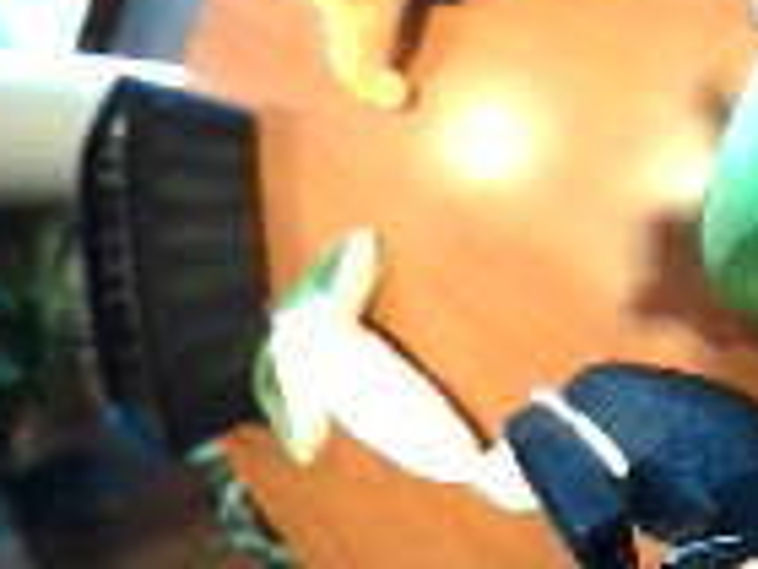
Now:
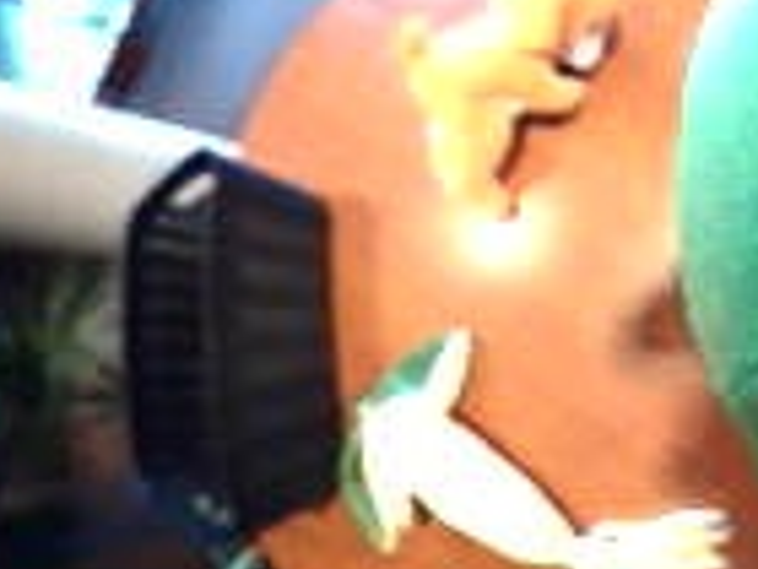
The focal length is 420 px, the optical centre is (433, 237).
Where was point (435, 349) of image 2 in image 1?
[340, 252]
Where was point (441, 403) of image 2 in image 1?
[348, 308]
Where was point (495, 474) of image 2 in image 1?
[393, 380]
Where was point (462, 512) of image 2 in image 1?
[374, 425]
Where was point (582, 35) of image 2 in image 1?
out of view
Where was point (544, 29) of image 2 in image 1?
out of view
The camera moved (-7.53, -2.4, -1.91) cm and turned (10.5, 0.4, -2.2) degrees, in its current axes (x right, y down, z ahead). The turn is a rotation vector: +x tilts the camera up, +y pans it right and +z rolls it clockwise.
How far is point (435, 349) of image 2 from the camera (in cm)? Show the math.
Match in image 1: (340, 252)
Lens distortion: small
Without the rotation = (340, 252) rotated by (-10.5, -0.4, 2.2) degrees = (333, 327)
Disparity in x = 333 - 435 = -102 px
Pixels from centre = 333 - 433 = -100 px
Depth = (focal length * move right - pixels from centre * move ahead) / disparity = (420 * (-7.53) - (-100) * (-1.91)) / (-102) = (-3162.6 - 191) / (-102) = -3353.6 / (-102) = 32.9 cm
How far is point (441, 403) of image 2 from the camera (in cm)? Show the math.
Match in image 1: (348, 308)
Lens distortion: too large to triangulate
Estimated depth ≈ 30.4 cm
